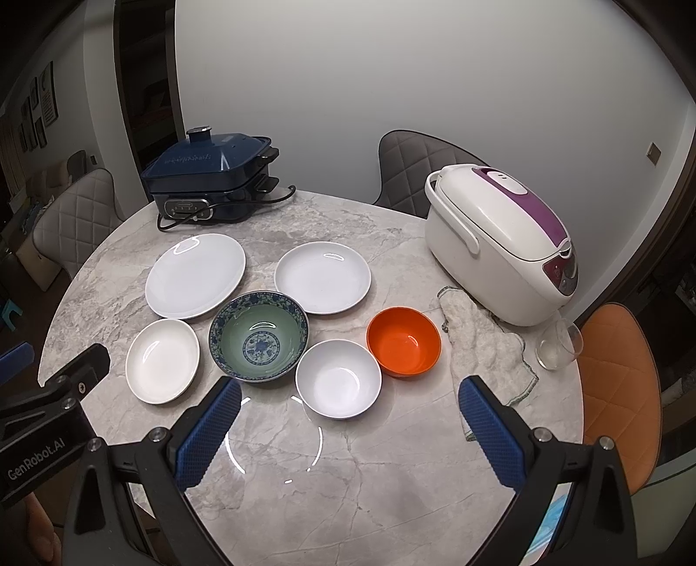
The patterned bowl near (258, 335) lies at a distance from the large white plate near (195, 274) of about 22 centimeters.
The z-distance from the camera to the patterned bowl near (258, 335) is 41 centimeters.
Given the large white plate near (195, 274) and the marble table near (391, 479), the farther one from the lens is the large white plate.
